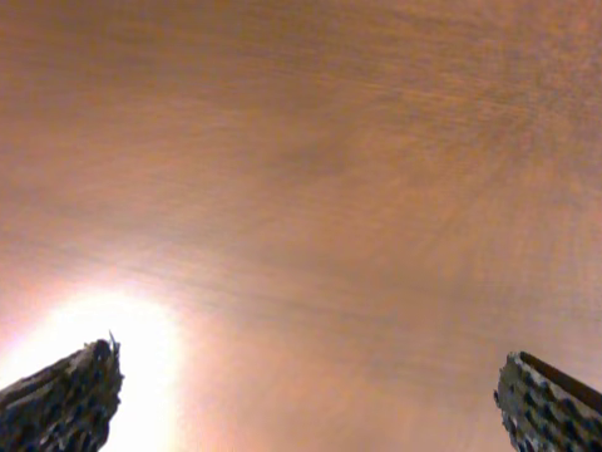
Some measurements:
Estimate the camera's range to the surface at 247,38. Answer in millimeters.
164 millimeters
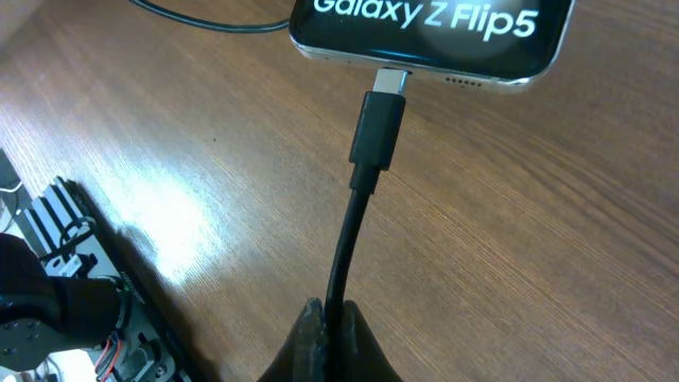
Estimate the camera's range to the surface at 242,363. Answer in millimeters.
313 millimeters
